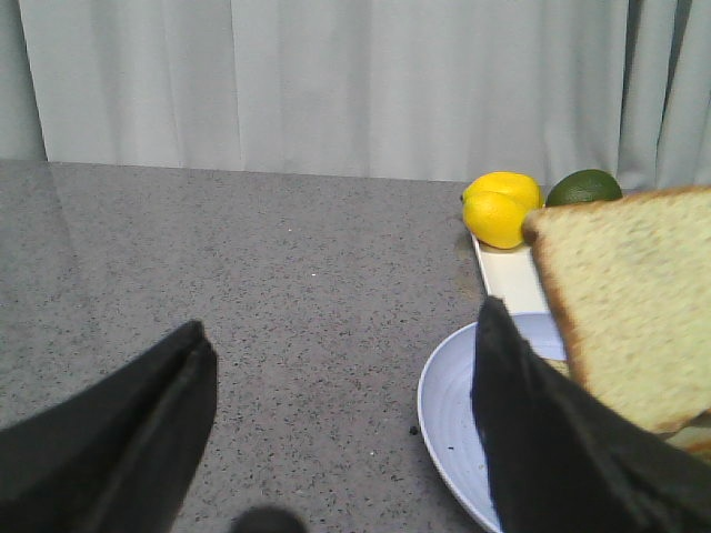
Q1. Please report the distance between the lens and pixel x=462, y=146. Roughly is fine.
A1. ~0.75 meters

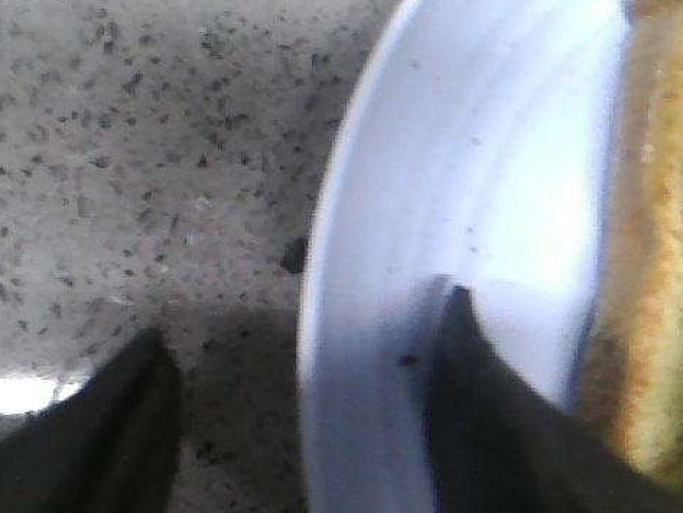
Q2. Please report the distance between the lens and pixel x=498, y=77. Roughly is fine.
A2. ~0.13 meters

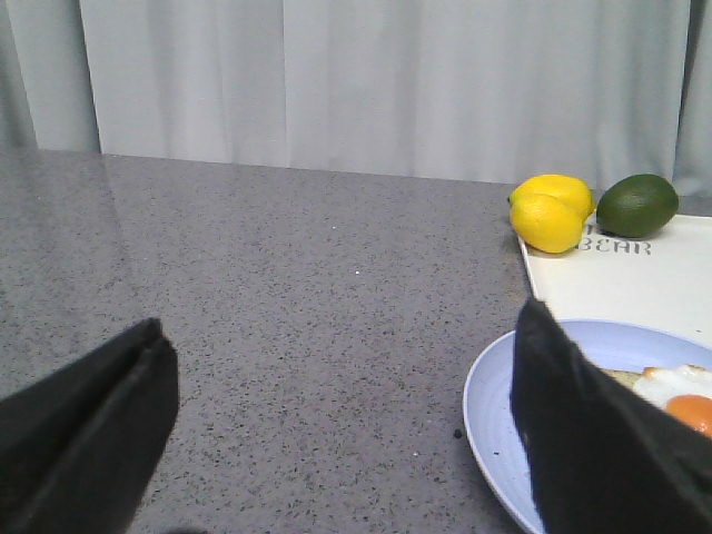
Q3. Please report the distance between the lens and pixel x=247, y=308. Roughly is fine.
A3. ~0.48 meters

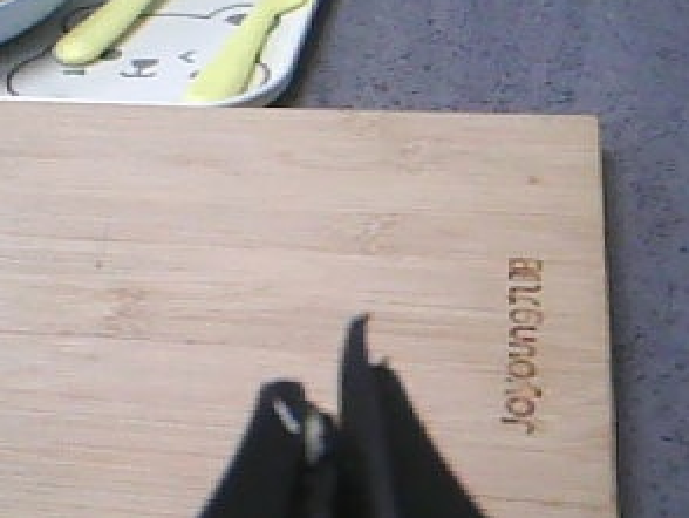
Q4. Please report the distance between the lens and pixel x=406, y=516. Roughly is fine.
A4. ~0.09 meters

